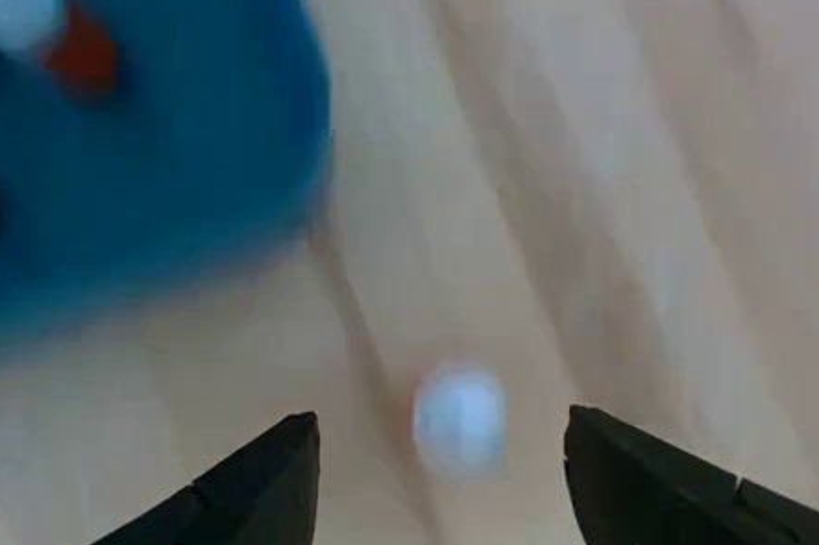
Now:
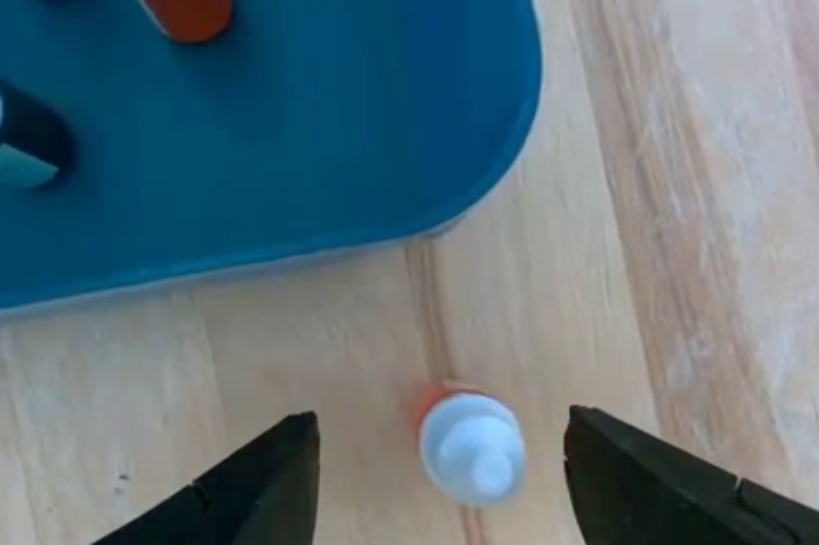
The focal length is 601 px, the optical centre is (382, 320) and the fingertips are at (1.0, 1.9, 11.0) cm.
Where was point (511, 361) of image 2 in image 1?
[425, 335]
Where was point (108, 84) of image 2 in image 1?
[19, 139]
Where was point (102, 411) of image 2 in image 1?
[65, 438]
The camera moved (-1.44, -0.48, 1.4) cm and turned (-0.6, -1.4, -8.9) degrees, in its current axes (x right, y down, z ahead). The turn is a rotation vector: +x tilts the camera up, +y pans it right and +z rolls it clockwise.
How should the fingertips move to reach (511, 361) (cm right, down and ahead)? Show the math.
Same point in image 1: (425, 335)
Lens distortion: small
Corrected for the turn = (425, 335) rotated by (0.6, 1.4, 8.9) degrees = (437, 336)
Shift in x = 437 - 511 = -74 px
Pixels from centre = 437 - 382 = 55 px
Depth = (focal length · move right - pixels from centre · move ahead) / shift = (601 · (-1.44) - 55 · 1.4) / (-74) = (-865.44 - 77) / (-74) = -942.44 / (-74) = 12.7 cm
Right of the camera = (x - centre x) · depth / focal length = (511 - 382) · 12.7 / 601 = 2.7 cm
Down from the camera = (y - centre y) · depth / focal length = (361 - 320) · 12.7 / 601 = 0.9 cm
Offset = (right, down, depth) - fingertips = (2.7, 0.9, 12.7) - (1.0, 1.9, 11.0) = (1.7, -1.0, 1.7) cm
Between the fingers? no
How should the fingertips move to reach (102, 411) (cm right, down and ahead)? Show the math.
Same point in image 1: (65, 438)
Lens distortion: small
Corrected for the turn = (65, 438) rotated by (0.6, 1.4, 8.9) degrees = (70, 381)
Shift in x = 70 - 102 = -32 px
Pixels from centre = 70 - 382 = -312 px
Depth = (focal length · move right - pixels from centre · move ahead) / shift = (601 · (-1.44) - (-312) · 1.4) / (-32) = (-865.44 - (-436.8)) / (-32) = -428.64 / (-32) = 13.4 cm
Right of the camera = (x - centre x) · depth / focal length = (102 - 382) · 13.4 / 601 = -6.2 cm
Down from the camera = (y - centre y) · depth / focal length = (411 - 320) · 13.4 / 601 = 2.0 cm
Offset = (right, down, depth) - fingertips = (-6.2, 2.0, 13.4) - (1.0, 1.9, 11.0) = (-7.2, 0.1, 2.4) cm
Between the fingers? no
